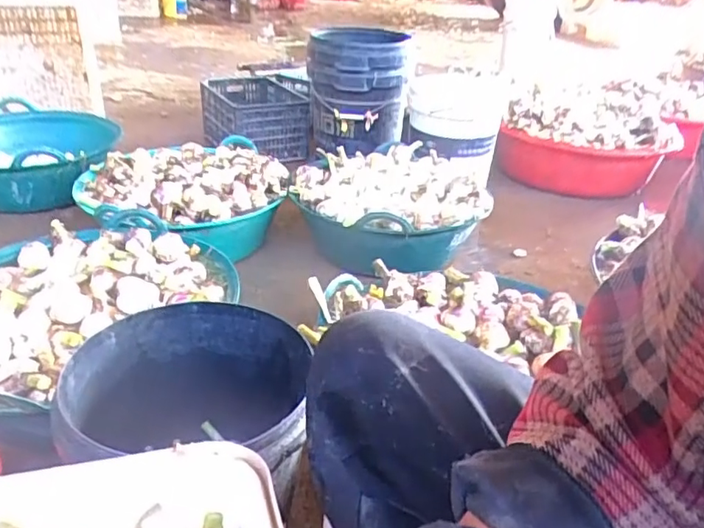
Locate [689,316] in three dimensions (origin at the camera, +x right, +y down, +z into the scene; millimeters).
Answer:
(138, 21, 226)

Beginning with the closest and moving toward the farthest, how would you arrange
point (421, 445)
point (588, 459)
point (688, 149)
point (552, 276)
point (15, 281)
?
point (588, 459), point (421, 445), point (15, 281), point (552, 276), point (688, 149)

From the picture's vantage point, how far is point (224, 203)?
4.517 feet

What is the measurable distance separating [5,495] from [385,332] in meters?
0.325

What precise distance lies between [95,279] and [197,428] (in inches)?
15.63

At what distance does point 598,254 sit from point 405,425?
0.834m

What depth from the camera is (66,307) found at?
3.158 feet

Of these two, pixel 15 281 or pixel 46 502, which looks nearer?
pixel 46 502

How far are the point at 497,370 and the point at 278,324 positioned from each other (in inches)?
14.50

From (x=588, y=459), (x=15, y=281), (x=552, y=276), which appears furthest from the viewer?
(x=552, y=276)

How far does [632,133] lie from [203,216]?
5.013 feet

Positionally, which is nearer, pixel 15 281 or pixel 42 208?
pixel 15 281

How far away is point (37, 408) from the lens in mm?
754

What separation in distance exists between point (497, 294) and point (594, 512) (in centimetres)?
79.8

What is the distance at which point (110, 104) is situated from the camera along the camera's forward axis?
2.590 metres

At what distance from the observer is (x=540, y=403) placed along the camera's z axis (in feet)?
1.047

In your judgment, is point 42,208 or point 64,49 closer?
point 42,208

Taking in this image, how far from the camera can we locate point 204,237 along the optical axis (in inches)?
52.78

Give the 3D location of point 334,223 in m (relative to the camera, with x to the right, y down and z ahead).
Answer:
(-0.041, -0.093, 1.284)

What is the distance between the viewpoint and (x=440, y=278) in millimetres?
1078

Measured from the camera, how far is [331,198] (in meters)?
1.395

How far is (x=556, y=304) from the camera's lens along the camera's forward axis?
0.974m

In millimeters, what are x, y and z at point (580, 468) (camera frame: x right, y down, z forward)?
(116, 104, 282)
